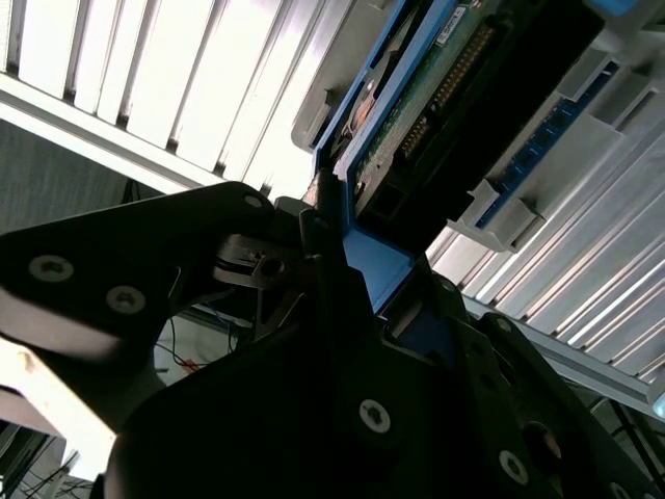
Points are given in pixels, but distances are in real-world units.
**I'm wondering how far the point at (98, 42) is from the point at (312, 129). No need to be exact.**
159 mm

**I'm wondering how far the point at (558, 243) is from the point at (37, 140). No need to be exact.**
1276 mm

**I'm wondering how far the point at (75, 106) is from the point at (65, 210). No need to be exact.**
1099 mm

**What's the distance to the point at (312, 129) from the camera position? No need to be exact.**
281 mm

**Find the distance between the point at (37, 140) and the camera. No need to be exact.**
1104 mm

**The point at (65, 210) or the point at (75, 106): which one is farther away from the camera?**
The point at (65, 210)

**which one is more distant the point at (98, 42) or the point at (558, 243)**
The point at (558, 243)

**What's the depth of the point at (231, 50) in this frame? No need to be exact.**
281 mm

